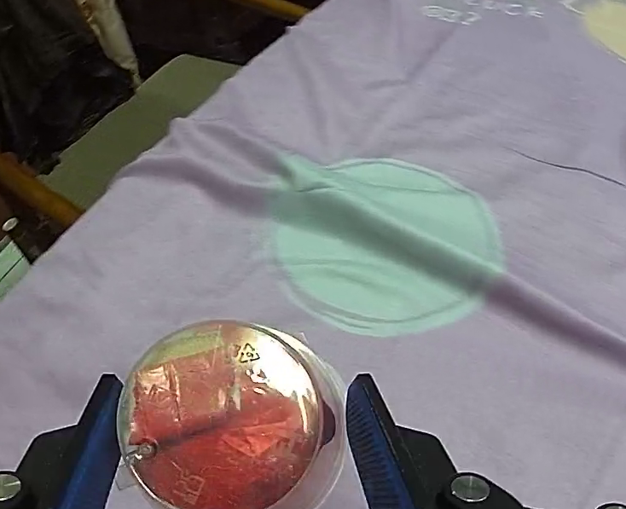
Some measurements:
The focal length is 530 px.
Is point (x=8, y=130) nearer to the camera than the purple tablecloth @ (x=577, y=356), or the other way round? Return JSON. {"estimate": "purple tablecloth @ (x=577, y=356)"}
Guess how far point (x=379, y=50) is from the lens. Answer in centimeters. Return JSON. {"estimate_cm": 46.3}
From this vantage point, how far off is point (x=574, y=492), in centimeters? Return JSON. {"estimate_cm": 22.2}
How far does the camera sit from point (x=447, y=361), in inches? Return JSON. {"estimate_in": 10.9}
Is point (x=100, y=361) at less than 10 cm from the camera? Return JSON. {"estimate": false}
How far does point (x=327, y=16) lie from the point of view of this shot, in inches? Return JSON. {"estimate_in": 20.1}
